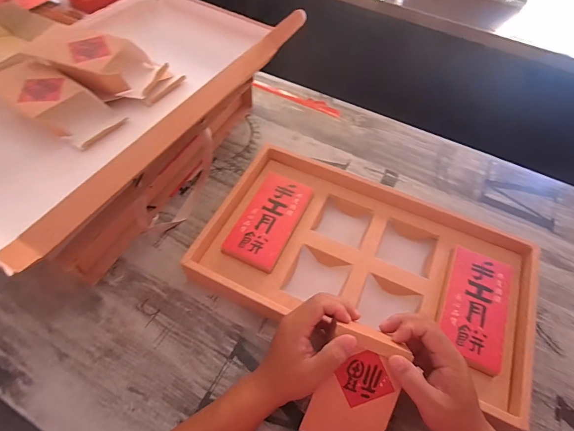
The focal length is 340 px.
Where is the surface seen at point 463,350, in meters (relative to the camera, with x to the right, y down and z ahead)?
(0.231, 0.177, 0.438)

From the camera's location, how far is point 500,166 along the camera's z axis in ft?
2.35

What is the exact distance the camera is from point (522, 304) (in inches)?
19.16

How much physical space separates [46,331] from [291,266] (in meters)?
0.36

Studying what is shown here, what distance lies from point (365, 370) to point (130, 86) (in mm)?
520

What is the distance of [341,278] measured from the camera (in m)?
0.52

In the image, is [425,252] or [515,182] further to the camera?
[515,182]

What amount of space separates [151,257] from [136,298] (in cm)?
7.1

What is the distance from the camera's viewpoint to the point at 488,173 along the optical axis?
696 mm

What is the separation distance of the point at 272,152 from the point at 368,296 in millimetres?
307

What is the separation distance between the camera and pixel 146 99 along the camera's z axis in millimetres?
542

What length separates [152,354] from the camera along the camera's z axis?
468 millimetres

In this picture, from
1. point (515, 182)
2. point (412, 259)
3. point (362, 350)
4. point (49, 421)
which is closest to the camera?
point (362, 350)

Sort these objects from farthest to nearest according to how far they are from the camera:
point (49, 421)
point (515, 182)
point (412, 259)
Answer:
point (515, 182)
point (412, 259)
point (49, 421)

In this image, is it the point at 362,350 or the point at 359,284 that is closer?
the point at 362,350

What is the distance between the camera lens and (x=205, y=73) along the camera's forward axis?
23.53 inches

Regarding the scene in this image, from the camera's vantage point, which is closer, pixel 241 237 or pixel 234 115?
pixel 241 237

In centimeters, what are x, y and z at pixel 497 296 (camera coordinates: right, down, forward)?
(30.3, 11.7, 48.4)

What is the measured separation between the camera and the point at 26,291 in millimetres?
523

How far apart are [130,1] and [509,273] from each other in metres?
0.83

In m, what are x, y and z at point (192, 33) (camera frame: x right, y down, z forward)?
(-0.180, -0.344, 0.653)

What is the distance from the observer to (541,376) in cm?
47.4

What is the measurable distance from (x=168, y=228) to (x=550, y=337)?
0.63 meters
